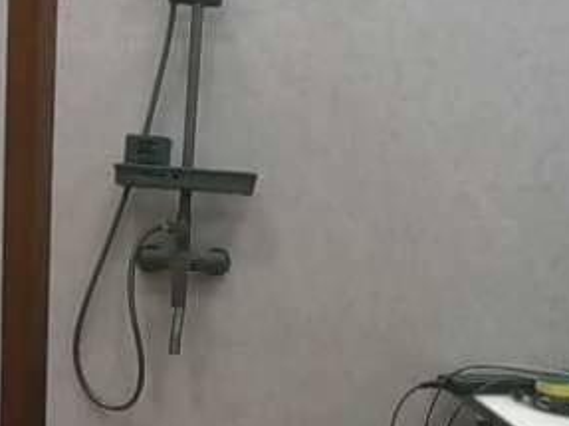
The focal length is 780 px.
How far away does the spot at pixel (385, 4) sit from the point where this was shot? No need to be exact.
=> 66 in
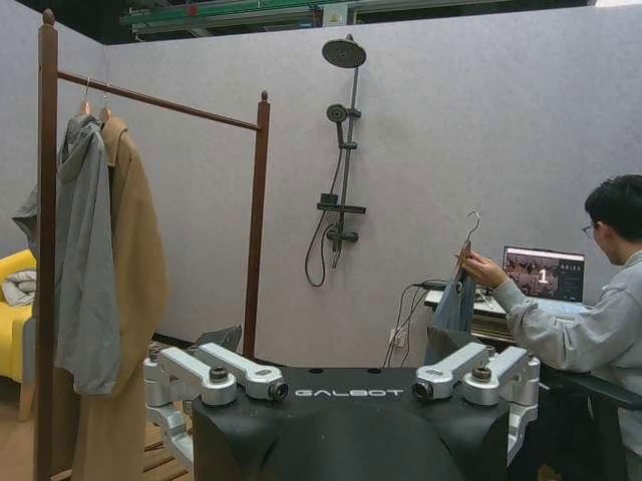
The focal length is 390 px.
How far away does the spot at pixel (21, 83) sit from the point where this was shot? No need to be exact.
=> 99 in
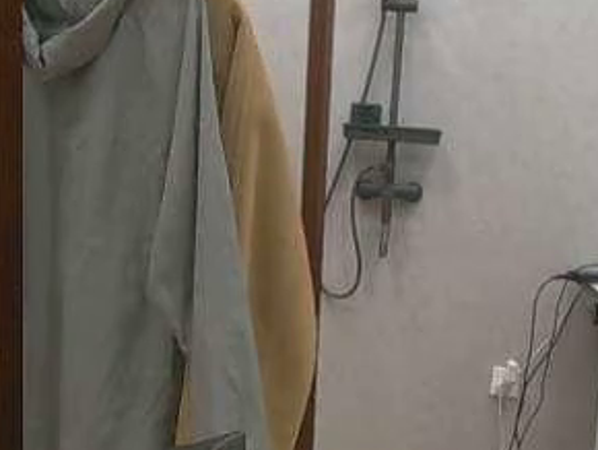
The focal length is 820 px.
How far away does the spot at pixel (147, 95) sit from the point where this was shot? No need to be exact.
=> 36 in
